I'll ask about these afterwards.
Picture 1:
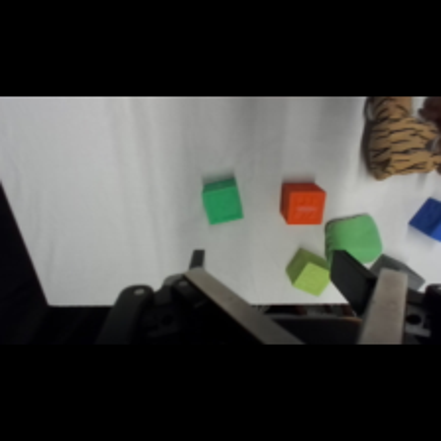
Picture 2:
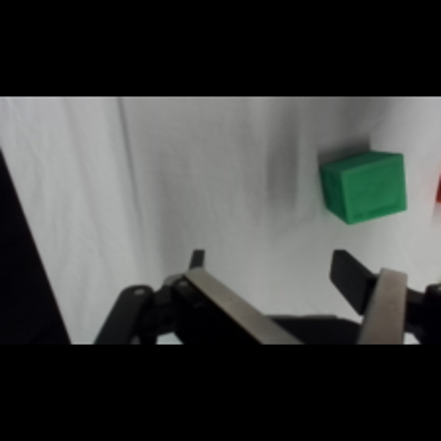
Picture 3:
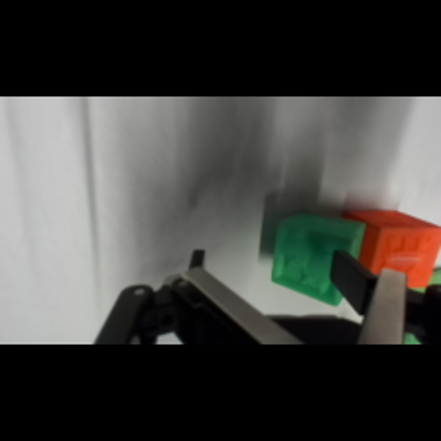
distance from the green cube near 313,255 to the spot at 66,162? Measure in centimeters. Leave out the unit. 20.9
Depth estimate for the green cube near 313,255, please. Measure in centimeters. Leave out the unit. 17.9
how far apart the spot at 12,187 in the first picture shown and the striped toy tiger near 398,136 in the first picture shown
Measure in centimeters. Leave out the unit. 61.9
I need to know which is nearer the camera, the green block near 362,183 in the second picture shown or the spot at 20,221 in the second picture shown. green block near 362,183 in the second picture shown
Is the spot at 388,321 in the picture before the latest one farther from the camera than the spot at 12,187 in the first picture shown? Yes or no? no
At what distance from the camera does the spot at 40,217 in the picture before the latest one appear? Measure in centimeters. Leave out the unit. 29.4
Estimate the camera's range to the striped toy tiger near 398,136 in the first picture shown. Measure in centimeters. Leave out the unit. 32.0
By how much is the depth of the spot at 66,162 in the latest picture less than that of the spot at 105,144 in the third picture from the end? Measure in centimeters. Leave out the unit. 19.8
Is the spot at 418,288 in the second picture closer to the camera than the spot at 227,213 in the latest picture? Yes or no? no
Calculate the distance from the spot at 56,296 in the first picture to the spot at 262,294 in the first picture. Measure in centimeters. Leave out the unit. 44.5
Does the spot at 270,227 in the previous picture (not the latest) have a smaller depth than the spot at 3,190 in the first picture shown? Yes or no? yes
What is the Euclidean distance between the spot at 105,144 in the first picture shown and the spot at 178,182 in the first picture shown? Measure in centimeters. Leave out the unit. 13.1
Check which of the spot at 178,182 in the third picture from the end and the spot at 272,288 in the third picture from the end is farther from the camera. spot at 272,288 in the third picture from the end
